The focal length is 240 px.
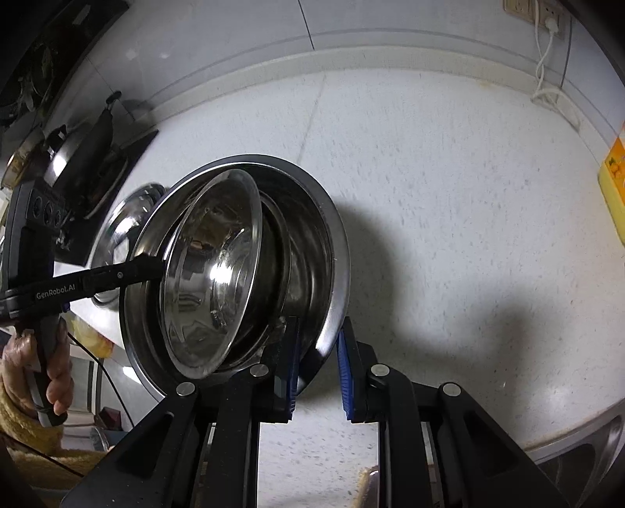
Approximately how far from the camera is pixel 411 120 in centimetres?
28.2

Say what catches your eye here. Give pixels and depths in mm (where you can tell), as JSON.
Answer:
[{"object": "white counter", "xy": [449, 195], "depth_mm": 223}, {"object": "dark pan", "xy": [78, 164]}, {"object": "smaller steel bowl", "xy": [211, 281], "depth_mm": 173}, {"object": "yellow detergent bottle", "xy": [613, 195]}, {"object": "wide steel basin", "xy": [313, 242]}]

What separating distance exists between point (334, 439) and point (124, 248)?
385 millimetres

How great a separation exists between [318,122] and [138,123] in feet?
2.258

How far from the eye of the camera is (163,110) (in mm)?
496

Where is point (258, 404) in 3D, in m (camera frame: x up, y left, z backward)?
(-0.044, 0.017, -0.065)

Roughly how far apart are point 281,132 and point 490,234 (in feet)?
1.017

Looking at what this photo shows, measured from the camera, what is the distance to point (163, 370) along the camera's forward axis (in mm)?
143

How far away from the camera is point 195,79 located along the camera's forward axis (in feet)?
1.346

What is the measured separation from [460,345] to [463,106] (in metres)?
0.380

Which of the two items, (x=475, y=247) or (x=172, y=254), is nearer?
(x=172, y=254)

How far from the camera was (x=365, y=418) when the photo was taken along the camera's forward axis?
2.49 inches

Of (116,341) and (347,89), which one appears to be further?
(347,89)

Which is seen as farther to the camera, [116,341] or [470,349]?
[116,341]

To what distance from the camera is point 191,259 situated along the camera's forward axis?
176 millimetres

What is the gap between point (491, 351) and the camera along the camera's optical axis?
0.509 feet

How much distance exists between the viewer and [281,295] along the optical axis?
133 millimetres

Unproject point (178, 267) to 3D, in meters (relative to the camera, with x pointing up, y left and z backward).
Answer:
(-0.003, 0.110, -0.174)
